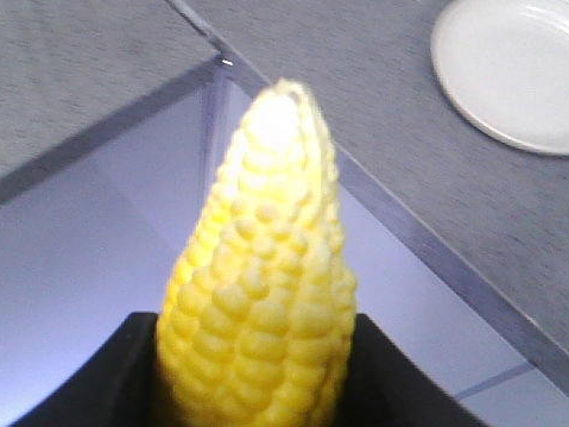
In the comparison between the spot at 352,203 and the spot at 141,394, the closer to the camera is the spot at 141,394.
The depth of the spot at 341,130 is 560 millimeters.
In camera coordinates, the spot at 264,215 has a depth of 100 millimeters.
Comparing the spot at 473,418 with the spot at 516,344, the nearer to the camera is the spot at 473,418.
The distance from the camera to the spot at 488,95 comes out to 581 millimeters.
